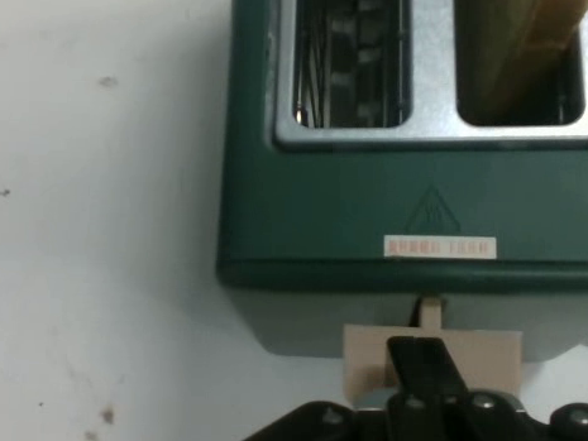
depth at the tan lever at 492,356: 21.6 cm
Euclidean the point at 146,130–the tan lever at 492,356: 24.9 cm
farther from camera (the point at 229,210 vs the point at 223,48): the point at 223,48
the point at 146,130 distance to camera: 40.7 cm
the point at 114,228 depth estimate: 39.2 cm
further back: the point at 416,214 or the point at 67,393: the point at 67,393
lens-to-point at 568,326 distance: 25.5 cm
